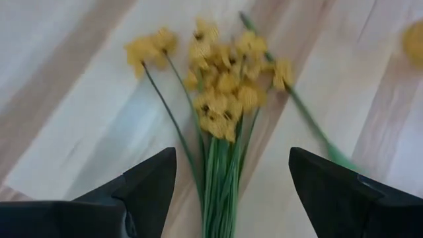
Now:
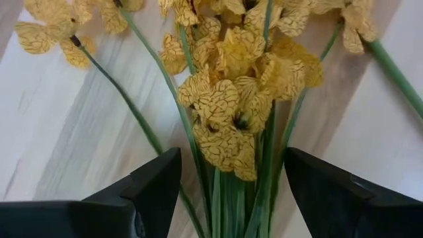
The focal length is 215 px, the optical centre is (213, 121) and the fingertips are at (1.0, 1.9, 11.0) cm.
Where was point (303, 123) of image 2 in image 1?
[256, 129]
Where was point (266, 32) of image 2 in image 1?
[240, 76]
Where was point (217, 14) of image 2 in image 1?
[217, 65]
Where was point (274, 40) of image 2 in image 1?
[243, 81]
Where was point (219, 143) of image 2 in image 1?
[219, 124]
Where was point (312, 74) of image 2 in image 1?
[261, 99]
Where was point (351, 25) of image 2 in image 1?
[279, 75]
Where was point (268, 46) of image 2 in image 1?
[241, 83]
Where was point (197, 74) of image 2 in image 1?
[206, 91]
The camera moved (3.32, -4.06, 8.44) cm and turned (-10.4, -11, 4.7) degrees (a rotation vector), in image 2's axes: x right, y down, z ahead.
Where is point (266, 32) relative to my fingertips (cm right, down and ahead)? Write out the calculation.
Match in image 1: (240, 76)
Lens distortion: small, but the point shifts too little to triangulate reliably
Depth by eye ≈ 9.0 cm
Right of the camera = (x - centre x) × depth / focal length = (266 - 213) × 9.0 / 215 = 2.2 cm
Down from the camera = (y - centre y) × depth / focal length = (32 - 121) × 9.0 / 215 = -3.7 cm
From the fingertips = (right, down, depth) - fingertips = (2.2, -3.7, 9.0) - (1.0, 1.9, 11.0) = (1.2, -5.6, -2.0) cm
If I closed now, would that point be between the fingertips? no
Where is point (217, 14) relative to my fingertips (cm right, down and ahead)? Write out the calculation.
Match in image 1: (217, 65)
Lens distortion: small
With the camera's turn undone = (217, 65) rotated by (10.4, 11, -4.7) degrees = (254, 17)
Shift in x = 254 - 217 = 37 px
Pixels from centre = 254 - 213 = 41 px
Depth = (focal length × move right - pixels from centre × move ahead) / shift = (215 × 3.32 - 41 × 8.44) / 37 = (713.8 - 346.04) / 37 = 367.76 / 37 = 9.9 cm
Right of the camera = (x - centre x) × depth / focal length = (217 - 213) × 9.9 / 215 = 0.2 cm
Down from the camera = (y - centre y) × depth / focal length = (14 - 121) × 9.9 / 215 = -4.9 cm
From the fingertips = (right, down, depth) - fingertips = (0.2, -4.9, 9.9) - (1.0, 1.9, 11.0) = (-0.8, -6.8, -1.1) cm
If I closed now, would that point be between the fingertips? no
